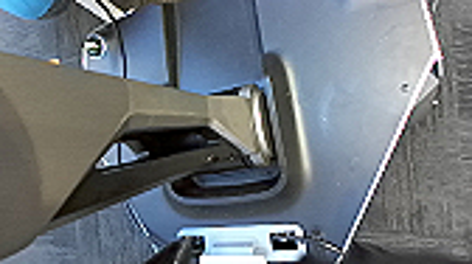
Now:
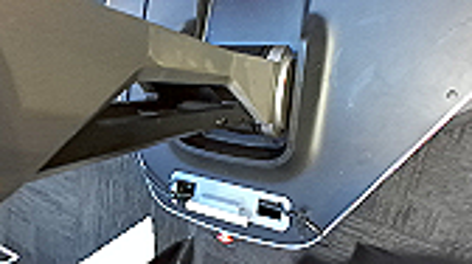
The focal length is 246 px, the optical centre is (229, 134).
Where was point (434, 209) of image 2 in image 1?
[442, 202]
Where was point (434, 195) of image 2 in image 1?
[436, 188]
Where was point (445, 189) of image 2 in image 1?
[444, 180]
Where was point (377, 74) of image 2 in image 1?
[338, 87]
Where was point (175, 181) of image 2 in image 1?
[182, 239]
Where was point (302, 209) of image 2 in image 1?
[313, 231]
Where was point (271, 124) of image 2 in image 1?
[259, 153]
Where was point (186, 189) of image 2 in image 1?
[196, 245]
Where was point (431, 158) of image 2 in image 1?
[417, 153]
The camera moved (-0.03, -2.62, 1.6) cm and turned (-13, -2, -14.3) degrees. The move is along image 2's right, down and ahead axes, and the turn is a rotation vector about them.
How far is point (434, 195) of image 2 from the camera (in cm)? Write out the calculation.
Same point in image 1: (436, 188)
Lens distortion: small
Without the rotation = (436, 188) rotated by (13, 2, 14.3) degrees = (428, 182)
Parallax in y = 182 - 195 = -13 px
Pixels from centre = 182 - 134 = 48 px
Depth = (focal length * move down - pixels from centre * move ahead) / parallax = (246 * (-2.62) - 48 * 1.6) / (-13) = (-644.52 - 76.8) / (-13) = -721.32 / (-13) = 55.5 cm
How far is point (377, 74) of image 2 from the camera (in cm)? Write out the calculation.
Same point in image 1: (338, 87)
Lens distortion: small
Without the rotation = (338, 87) rotated by (13, 2, 14.3) degrees = (372, 58)
Parallax in y = 58 - 74 = -16 px
Pixels from centre = 58 - 134 = -76 px
Depth = (focal length * move down - pixels from centre * move ahead) / parallax = (246 * (-2.62) - (-76) * 1.6) / (-16) = (-644.52 - (-121.6)) / (-16) = -522.92 / (-16) = 32.7 cm
